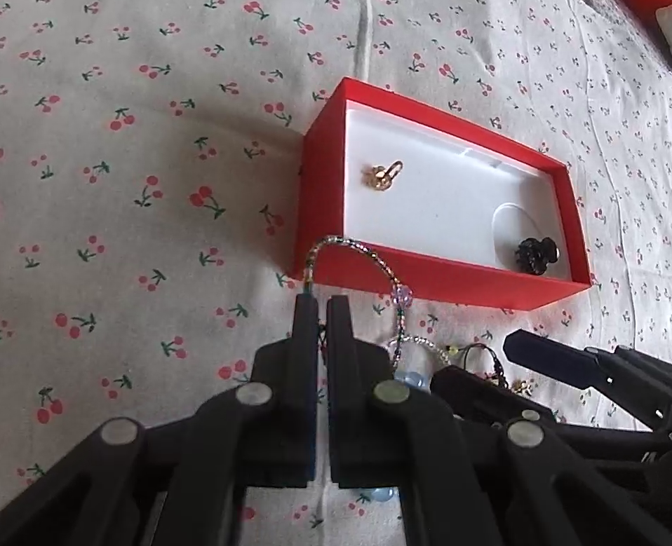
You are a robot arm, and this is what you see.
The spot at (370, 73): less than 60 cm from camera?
Yes
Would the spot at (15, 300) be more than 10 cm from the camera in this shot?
Yes
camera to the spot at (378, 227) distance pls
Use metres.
The spot at (378, 227) sits 0.210 m from the camera.
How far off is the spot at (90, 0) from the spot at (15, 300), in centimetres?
Going straight from the spot at (15, 300) to the spot at (90, 0) covers 19.7 cm.
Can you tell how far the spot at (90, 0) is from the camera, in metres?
In camera coordinates, the spot at (90, 0) has a depth of 0.205 m.
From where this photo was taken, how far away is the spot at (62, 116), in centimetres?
The camera is separated from the spot at (62, 116) by 18.3 cm.
